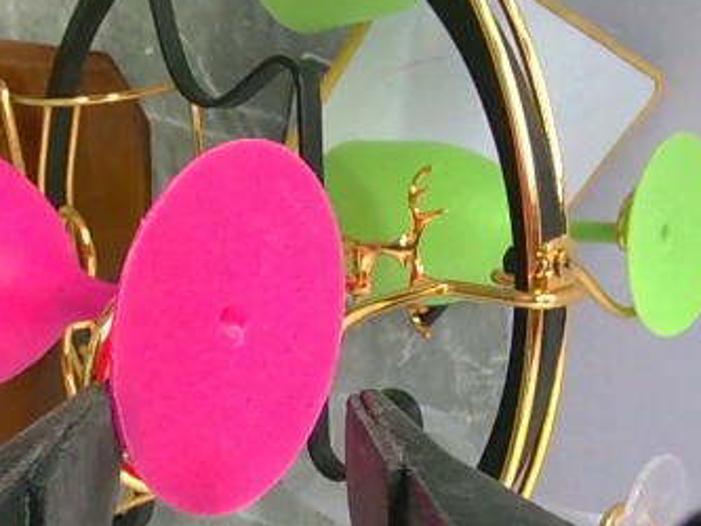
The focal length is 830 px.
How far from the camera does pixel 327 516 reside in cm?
60.3

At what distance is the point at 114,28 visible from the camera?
0.443 m

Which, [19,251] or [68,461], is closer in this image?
[68,461]

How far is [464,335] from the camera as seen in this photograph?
71.1 centimetres

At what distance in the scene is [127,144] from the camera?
43.8cm

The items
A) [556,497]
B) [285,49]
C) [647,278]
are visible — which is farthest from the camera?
[556,497]

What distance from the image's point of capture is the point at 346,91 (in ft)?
1.466

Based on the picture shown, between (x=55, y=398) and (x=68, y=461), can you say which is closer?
(x=68, y=461)

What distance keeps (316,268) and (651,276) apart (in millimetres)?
183

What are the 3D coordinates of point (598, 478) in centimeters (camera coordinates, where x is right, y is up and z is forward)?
(21.0, -18.4, 72.0)

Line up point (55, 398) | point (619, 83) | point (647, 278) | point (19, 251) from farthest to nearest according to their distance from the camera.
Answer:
point (619, 83)
point (55, 398)
point (647, 278)
point (19, 251)

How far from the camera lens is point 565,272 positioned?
0.226 m

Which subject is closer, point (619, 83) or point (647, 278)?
point (647, 278)

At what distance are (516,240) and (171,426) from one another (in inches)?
4.46

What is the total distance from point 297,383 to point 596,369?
0.575 metres

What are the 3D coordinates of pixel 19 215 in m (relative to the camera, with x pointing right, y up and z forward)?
(-0.086, 0.012, 0.207)

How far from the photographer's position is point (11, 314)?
201mm

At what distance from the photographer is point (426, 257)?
36.9 cm

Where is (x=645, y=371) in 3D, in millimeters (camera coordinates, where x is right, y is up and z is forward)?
(232, -87, 679)

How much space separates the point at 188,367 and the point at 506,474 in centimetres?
11.6

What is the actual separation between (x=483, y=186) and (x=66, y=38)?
0.195 metres

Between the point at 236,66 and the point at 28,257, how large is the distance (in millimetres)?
326

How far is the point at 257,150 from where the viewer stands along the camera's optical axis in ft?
0.524
